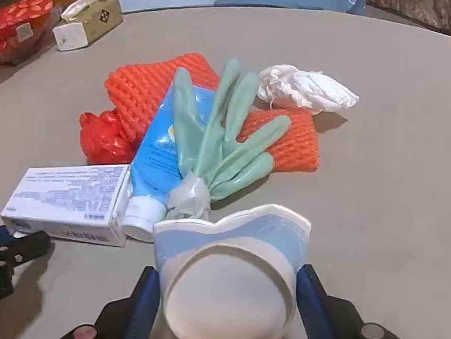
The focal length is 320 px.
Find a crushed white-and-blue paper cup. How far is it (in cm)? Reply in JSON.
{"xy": [233, 277], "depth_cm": 10.9}
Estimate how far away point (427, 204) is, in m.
0.20
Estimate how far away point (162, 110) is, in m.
0.24
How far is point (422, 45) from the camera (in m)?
0.36
